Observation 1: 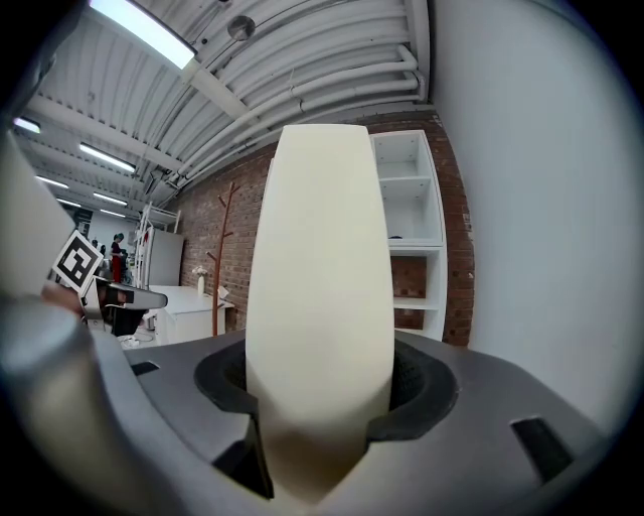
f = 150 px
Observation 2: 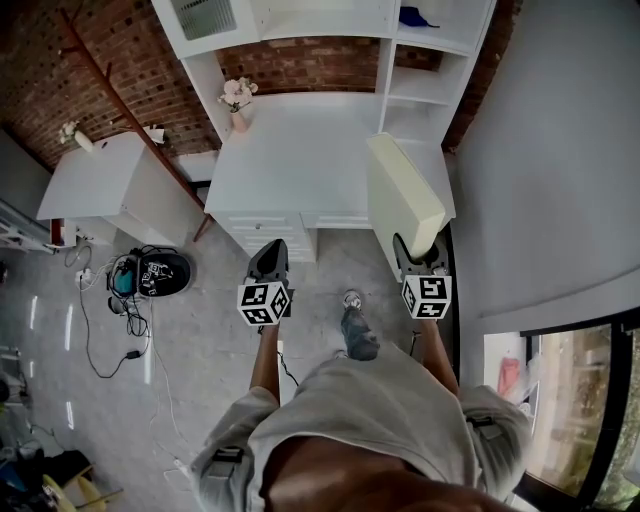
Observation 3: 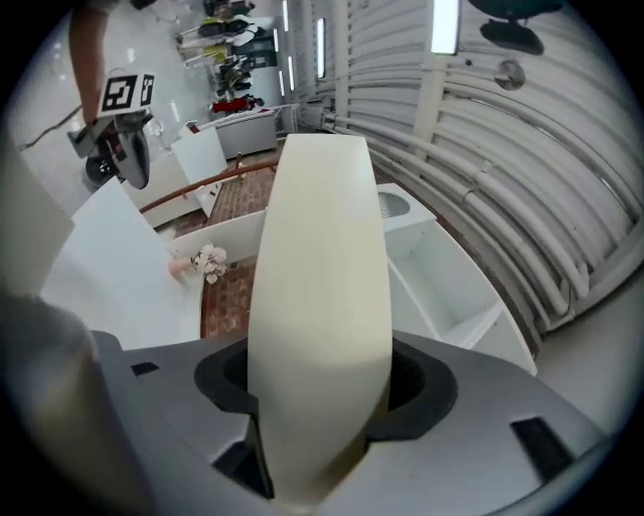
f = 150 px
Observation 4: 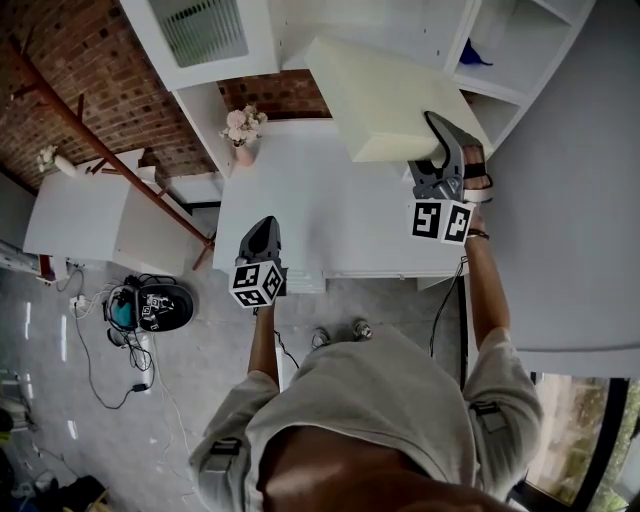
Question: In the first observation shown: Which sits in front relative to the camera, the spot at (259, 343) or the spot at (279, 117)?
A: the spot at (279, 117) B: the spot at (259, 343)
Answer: B

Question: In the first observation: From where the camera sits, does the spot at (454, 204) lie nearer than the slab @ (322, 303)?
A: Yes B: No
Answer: B

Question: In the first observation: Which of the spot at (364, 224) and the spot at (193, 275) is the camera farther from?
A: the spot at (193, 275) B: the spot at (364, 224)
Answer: A

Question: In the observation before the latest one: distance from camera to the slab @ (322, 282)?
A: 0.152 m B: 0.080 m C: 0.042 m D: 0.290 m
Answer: B

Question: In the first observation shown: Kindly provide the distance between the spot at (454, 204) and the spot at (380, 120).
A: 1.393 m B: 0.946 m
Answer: B

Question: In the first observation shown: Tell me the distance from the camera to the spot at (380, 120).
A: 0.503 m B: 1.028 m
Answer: B

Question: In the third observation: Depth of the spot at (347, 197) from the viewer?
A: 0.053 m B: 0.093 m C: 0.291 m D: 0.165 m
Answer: B

